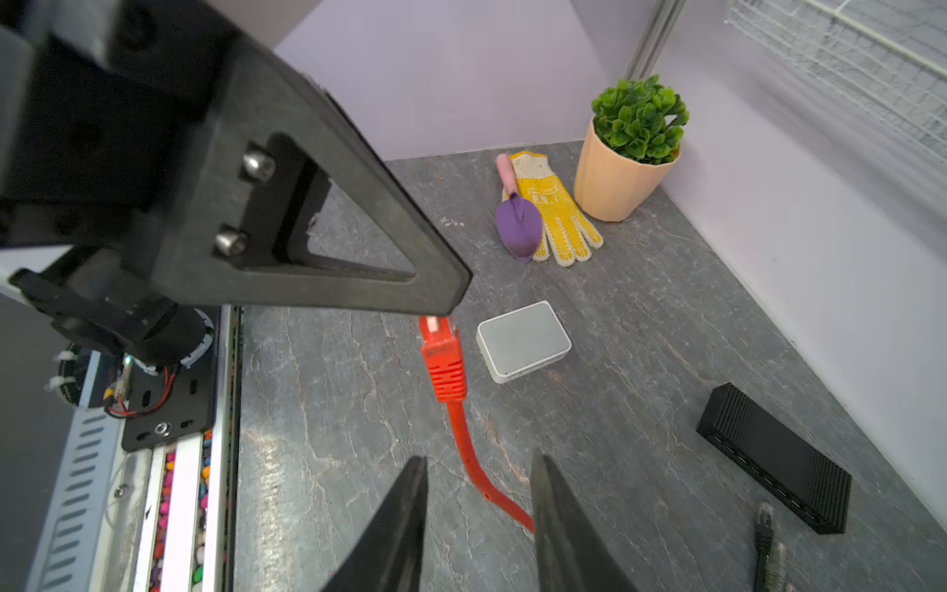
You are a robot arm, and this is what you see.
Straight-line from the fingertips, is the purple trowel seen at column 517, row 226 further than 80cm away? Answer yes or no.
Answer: No.
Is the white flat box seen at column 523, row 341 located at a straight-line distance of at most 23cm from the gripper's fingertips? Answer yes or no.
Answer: No.
